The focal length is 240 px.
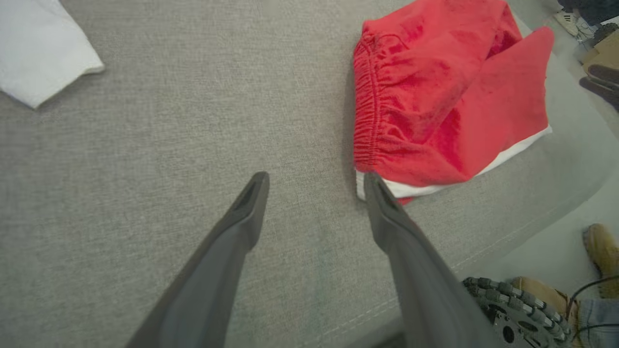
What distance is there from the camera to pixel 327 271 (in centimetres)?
14.7

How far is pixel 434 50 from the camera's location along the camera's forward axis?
0.163 m

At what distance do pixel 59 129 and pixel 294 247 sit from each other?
14.8cm

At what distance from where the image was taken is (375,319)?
0.150 m

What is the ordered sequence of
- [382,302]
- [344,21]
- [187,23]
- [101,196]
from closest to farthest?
[101,196]
[382,302]
[187,23]
[344,21]

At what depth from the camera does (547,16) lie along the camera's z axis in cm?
212.5

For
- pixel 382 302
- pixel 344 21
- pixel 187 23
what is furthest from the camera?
pixel 344 21

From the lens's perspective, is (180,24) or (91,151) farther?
(180,24)

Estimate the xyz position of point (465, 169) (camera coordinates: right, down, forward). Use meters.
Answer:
(0.111, 0.002, 0.166)

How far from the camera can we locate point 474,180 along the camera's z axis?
21.3cm

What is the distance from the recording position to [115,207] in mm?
120

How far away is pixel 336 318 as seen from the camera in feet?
0.466

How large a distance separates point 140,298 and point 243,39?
0.184 metres

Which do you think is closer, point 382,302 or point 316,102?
point 382,302

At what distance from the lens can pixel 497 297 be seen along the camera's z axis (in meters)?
0.388

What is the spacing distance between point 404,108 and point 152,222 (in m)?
0.158

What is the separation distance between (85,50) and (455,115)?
0.255 m

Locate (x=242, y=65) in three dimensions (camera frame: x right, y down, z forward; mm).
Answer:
(-50, -76, 174)

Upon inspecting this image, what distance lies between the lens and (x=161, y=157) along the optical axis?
13.5 cm

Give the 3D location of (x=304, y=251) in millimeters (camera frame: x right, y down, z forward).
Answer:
(-3, 53, 146)

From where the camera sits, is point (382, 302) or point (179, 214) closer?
point (179, 214)

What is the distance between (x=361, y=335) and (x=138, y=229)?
0.473 feet

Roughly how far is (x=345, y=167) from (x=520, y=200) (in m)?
0.204
